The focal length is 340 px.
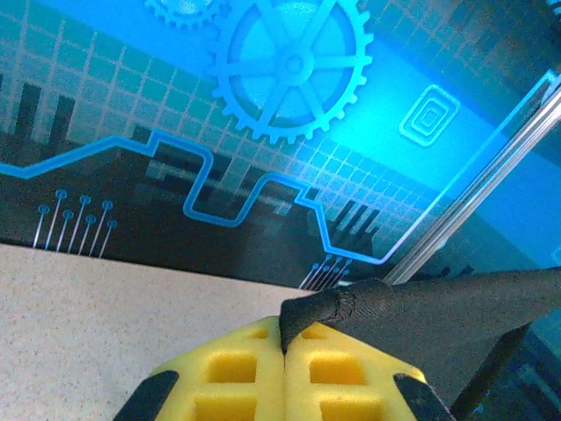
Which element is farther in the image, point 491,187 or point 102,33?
point 491,187

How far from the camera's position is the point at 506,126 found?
789 millimetres

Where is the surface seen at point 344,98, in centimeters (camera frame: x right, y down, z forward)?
(11.8, -20.6, 63.1)

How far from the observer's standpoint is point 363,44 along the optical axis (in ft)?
1.902

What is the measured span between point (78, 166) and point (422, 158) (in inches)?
27.27

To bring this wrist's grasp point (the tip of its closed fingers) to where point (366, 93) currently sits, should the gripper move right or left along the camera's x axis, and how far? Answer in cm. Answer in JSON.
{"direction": "right", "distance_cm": 16.1}

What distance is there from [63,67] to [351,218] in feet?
2.083

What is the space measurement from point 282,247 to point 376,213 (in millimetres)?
247

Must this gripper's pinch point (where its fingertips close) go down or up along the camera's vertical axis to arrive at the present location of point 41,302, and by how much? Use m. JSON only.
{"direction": "down", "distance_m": 0.113}

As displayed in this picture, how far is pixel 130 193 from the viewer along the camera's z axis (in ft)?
2.008

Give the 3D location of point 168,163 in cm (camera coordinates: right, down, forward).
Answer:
(-19.8, -8.2, 60.3)

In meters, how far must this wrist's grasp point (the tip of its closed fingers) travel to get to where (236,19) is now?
0.518

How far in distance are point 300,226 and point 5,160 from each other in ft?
1.819

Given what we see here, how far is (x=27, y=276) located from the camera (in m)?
0.562

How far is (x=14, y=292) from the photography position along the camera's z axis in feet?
1.742

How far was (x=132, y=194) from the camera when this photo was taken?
24.22 inches

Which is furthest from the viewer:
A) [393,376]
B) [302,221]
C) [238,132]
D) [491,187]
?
[491,187]

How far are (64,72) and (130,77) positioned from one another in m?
0.085

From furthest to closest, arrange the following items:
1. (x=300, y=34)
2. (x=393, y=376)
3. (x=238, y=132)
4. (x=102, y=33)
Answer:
(x=238, y=132) → (x=300, y=34) → (x=102, y=33) → (x=393, y=376)

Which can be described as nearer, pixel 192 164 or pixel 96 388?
pixel 96 388

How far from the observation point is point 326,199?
768mm

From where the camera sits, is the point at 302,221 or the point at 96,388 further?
the point at 302,221

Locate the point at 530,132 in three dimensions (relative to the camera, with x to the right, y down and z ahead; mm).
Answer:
(587, -183, 791)

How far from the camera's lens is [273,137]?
25.03 inches

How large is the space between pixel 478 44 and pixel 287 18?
38.6 centimetres

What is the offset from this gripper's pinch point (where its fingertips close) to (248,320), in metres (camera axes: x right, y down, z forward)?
(-0.071, 0.206, 0.648)

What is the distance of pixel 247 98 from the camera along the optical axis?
22.71 inches
